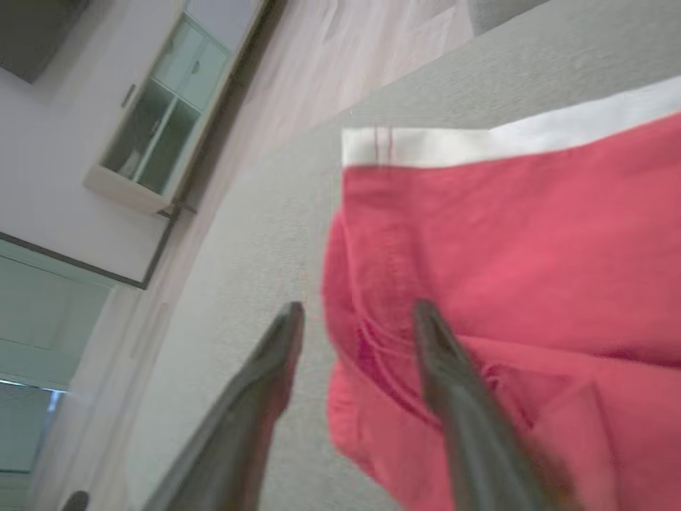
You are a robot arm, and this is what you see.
- What's the depth of the surface at (65, 365) in this frame? I need it in meters. Just the number.
= 2.18
- Checking: how far is the surface at (50, 30) from the surface at (134, 380)? I need it in meters. Just the number.
= 1.80
- Could you estimate how far the surface at (50, 30) is from the camera? I need it in meters. Just the number.
= 1.81
- Tell me the distance between the camera and the surface at (228, 26). I need it in meters. Just the number.
= 2.21
- What is the distance between the camera and the surface at (134, 380)? I need it in meters. Just the number.
= 1.65
